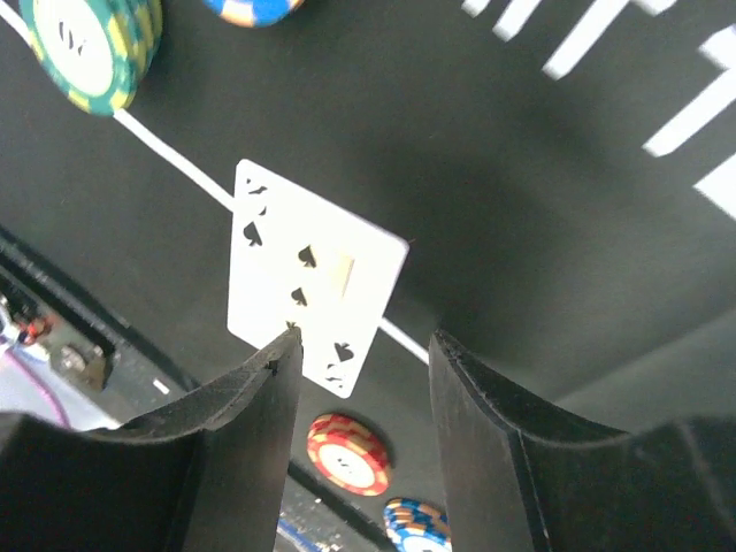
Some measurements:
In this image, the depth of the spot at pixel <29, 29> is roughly 129 mm.
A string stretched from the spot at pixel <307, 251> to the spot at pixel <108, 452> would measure 117 mm.
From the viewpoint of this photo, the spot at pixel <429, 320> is 149 mm away.
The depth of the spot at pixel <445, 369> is 115 mm.
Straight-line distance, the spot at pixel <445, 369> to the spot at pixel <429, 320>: 35 mm.
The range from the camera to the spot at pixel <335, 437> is 194 mm.
